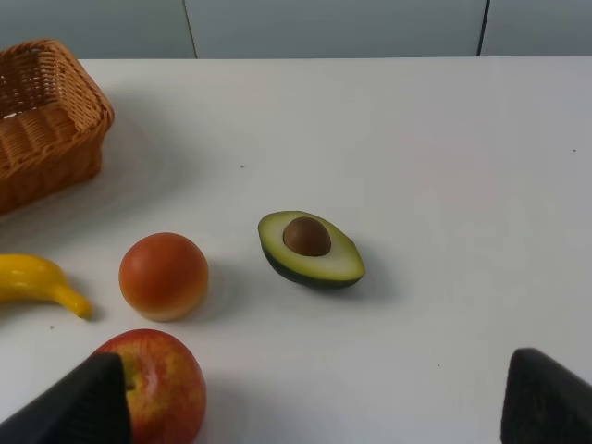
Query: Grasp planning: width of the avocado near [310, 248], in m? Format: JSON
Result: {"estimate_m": 0.055}
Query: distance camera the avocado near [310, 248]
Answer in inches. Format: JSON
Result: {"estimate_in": 16.7}
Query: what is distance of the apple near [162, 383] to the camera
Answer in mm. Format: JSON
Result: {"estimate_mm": 323}
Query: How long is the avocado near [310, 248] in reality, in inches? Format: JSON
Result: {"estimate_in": 3.3}
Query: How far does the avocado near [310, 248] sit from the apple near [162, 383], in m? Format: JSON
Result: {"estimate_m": 0.152}
